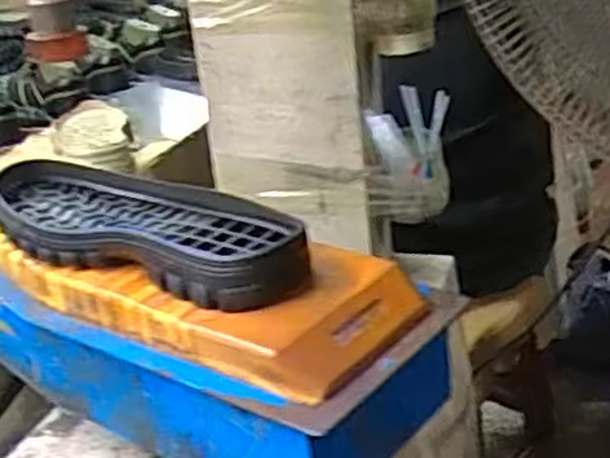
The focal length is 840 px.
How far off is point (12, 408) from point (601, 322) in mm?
1197

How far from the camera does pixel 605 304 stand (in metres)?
1.746

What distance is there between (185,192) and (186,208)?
0.074ft

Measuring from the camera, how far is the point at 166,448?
57.9 centimetres

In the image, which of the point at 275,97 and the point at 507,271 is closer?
the point at 275,97

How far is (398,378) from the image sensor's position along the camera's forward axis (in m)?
0.517

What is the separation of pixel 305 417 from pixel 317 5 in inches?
17.01

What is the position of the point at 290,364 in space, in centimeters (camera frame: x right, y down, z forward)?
(-0.9, 7.9, 49.2)

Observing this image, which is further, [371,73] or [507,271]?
[507,271]

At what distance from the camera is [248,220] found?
1.982 feet

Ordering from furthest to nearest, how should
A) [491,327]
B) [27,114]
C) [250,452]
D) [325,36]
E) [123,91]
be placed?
[123,91] > [27,114] > [491,327] > [325,36] > [250,452]

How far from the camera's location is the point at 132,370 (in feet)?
1.848

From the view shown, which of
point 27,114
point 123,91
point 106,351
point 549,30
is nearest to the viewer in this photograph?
point 106,351

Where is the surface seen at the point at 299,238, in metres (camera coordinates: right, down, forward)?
(-0.004, 0.006, 0.563)

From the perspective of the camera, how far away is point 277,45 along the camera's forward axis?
80.5 cm

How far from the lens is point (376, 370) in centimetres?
51.2

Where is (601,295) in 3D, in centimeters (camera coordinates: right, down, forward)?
(61.6, 13.8, 173.7)

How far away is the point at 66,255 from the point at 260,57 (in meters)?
0.301

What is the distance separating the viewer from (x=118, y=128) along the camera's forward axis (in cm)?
124.1

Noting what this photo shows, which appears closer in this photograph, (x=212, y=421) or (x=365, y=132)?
(x=212, y=421)

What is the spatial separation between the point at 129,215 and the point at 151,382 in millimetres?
164

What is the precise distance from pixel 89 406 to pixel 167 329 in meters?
0.121

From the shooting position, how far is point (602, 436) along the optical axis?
63.08 inches
